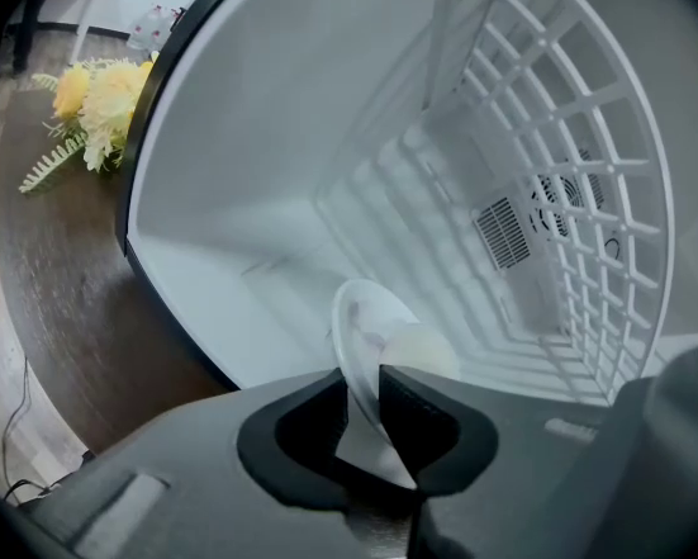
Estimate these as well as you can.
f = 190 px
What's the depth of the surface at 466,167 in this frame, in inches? 7.0 inches from the camera.
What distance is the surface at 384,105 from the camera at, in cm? Maybe 10.7 centimetres.
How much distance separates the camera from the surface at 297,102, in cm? It's roughly 6.7 centimetres from the lens.
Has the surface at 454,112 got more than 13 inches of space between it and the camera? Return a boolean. false
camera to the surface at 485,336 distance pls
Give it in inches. Approximately 10.1 inches.
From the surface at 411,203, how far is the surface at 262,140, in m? It comes to 0.181 metres.
